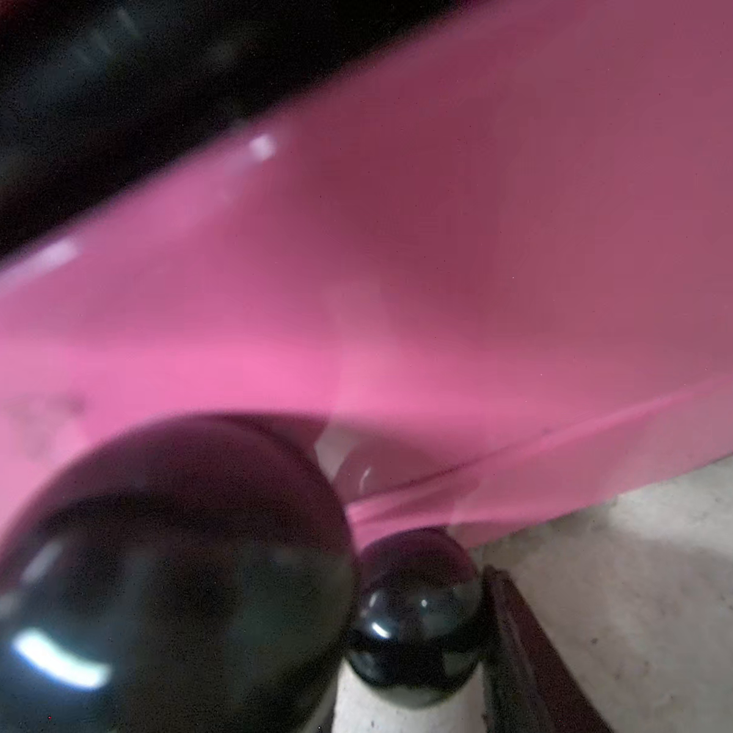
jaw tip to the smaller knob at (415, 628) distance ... 18 millimetres
